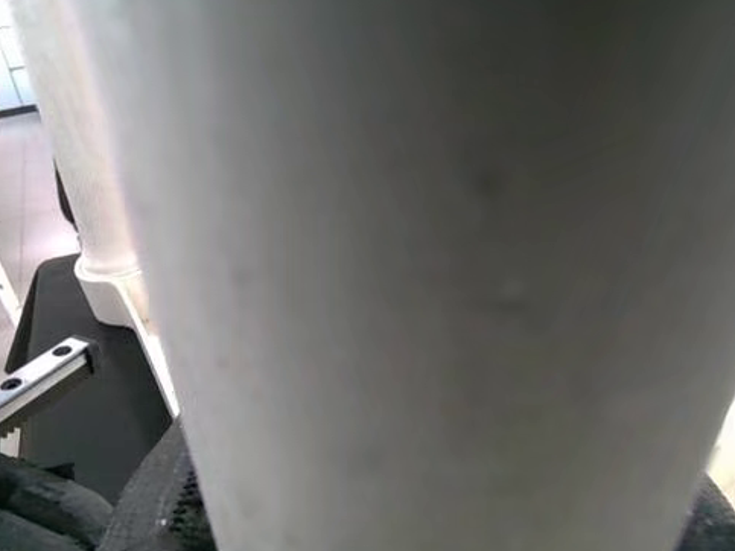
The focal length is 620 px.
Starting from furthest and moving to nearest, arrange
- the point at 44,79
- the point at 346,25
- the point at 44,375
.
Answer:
the point at 44,79, the point at 44,375, the point at 346,25

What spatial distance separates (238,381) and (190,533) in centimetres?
2.0

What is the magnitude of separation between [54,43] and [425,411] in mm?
381

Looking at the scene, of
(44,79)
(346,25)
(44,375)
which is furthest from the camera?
(44,79)

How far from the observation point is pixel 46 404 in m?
0.190

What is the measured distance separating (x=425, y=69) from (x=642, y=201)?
0.017 meters

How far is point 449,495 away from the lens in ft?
0.171

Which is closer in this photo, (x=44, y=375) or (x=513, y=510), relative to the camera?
(x=513, y=510)

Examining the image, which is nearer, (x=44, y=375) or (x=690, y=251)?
(x=690, y=251)

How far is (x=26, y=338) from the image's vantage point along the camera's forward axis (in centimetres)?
42.9

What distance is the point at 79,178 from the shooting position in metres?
0.388

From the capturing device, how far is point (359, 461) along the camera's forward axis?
5.1cm

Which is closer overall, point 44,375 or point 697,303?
point 697,303

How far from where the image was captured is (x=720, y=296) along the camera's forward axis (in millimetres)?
48

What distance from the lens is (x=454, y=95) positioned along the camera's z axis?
39 millimetres

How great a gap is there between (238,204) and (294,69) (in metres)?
0.010

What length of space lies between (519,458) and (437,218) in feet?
0.073

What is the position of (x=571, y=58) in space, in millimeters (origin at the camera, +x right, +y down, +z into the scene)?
(12, -13, 38)

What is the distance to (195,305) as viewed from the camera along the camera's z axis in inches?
1.96

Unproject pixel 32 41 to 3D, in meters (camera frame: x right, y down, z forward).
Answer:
(-0.192, -0.134, 0.348)

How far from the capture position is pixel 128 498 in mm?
64

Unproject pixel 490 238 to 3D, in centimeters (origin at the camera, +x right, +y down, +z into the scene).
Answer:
(0.8, -0.2, 4.2)
